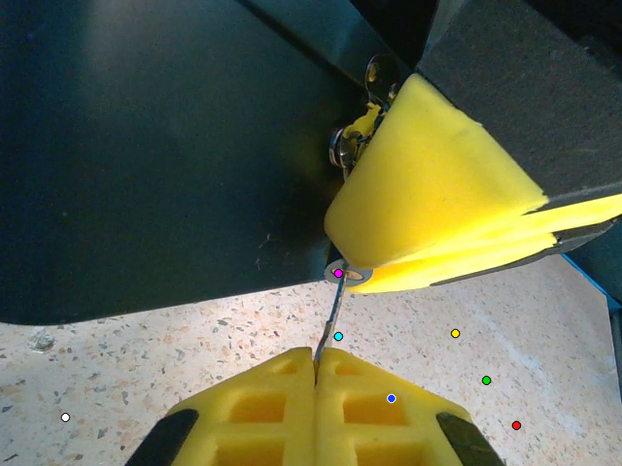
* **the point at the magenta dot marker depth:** 9.6 cm
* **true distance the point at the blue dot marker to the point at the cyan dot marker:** 15.1 cm
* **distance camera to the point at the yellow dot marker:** 28.5 cm
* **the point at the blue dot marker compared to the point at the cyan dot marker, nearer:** the point at the blue dot marker
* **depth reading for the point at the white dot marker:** 12.6 cm
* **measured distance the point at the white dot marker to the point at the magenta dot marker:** 10.8 cm
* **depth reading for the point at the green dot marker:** 26.5 cm
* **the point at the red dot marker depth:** 24.8 cm
